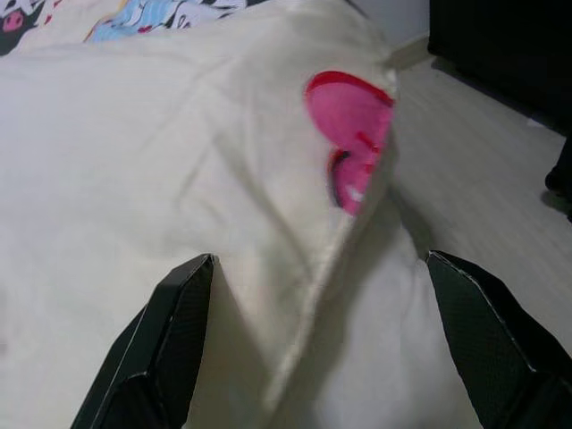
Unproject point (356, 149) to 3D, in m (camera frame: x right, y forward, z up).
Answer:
(0.029, 0.149, 0.024)

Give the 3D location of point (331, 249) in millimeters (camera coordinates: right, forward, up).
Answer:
(15, 122, -14)

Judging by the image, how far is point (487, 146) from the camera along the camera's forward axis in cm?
80.3

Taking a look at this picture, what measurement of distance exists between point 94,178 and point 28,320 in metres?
0.053

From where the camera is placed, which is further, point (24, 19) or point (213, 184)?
point (24, 19)

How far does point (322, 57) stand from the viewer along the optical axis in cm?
18.1

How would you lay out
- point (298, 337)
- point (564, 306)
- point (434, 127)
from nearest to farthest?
point (298, 337) → point (564, 306) → point (434, 127)

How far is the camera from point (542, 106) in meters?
0.727

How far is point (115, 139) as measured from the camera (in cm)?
14.8

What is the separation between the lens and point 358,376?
0.115 m

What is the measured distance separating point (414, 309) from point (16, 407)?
12.6cm

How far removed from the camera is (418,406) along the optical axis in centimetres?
11.5

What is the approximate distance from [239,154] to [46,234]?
7.6cm

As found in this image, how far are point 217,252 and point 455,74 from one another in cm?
99.7

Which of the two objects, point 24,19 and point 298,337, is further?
point 24,19

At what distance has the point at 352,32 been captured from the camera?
0.681 feet

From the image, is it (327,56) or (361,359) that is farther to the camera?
(327,56)

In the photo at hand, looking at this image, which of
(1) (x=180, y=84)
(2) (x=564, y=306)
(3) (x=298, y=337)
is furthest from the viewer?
(2) (x=564, y=306)

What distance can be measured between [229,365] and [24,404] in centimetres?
6.0

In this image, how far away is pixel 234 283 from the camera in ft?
0.359

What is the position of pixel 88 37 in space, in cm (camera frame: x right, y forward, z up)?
(-20.5, 38.2, 17.8)

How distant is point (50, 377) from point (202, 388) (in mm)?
47

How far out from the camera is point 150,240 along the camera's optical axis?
122mm
